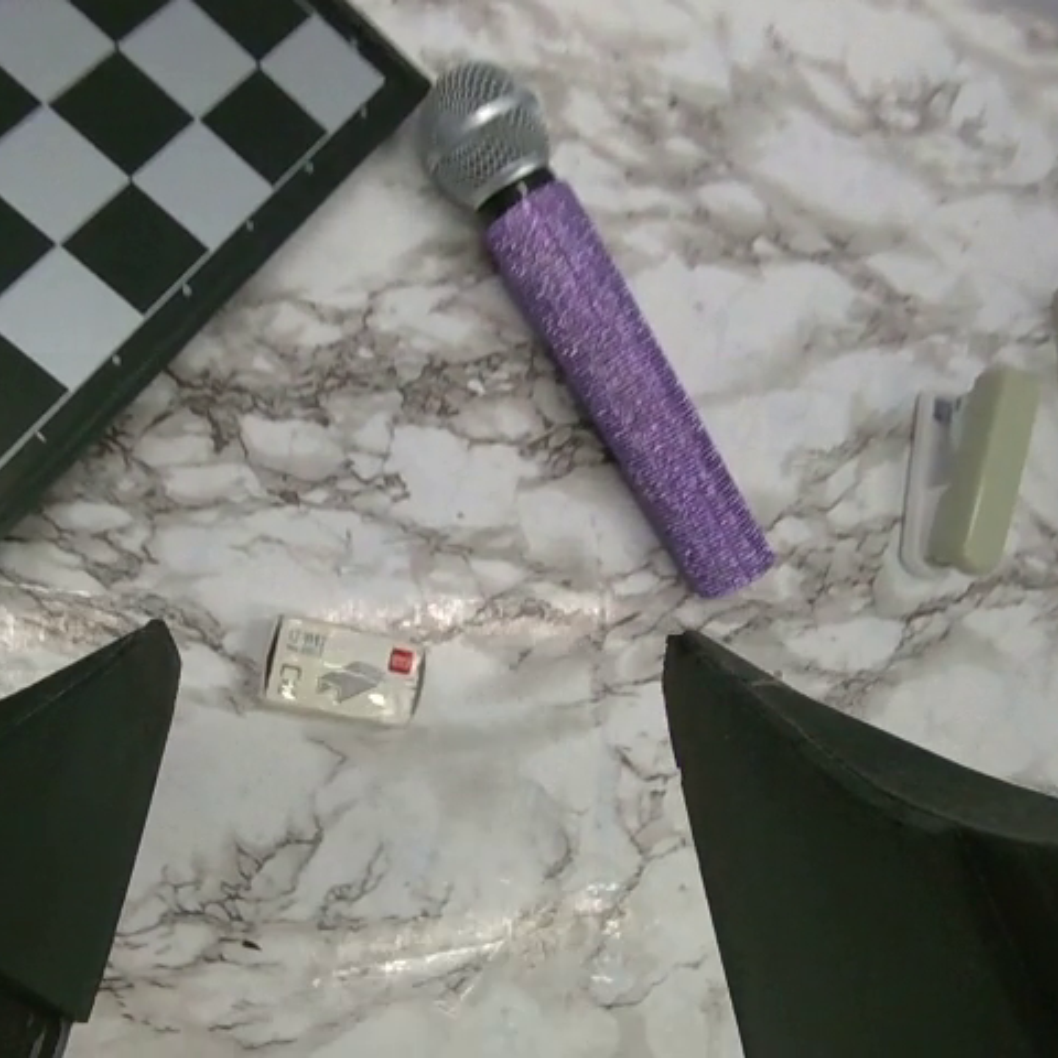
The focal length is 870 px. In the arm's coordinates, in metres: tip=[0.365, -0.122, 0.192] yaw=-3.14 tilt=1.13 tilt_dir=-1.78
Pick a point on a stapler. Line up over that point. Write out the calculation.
Stapler: at (973, 435)
Going straight down, the gripper lands at: (239, 686)
Error right in the picture ≈ 0.341 m
Error up in the picture ≈ 0.123 m
Picture right, in the arm's axes = (cos(yaw), sin(yaw)) = (cos(-3.14), sin(-3.14)) = (-1.000, -0.002)
Picture up, in the arm's axes = (-sin(yaw), cos(yaw)) = (0.002, -1.000)
Move = error right * picture right + error up * picture up = 0.341 * (-1.000, -0.002) + 0.123 * (0.002, -1.000) = (-0.341, -0.124) m
Target = tip + move = (0.365, -0.122) + (-0.341, -0.124) = (0.024, -0.246) m
Distance to move = sqrt((-0.341)^2 + (-0.124)^2) = 0.363 m
Already lined up (within 0.02 m)? 0.363 >= 0.02, so no
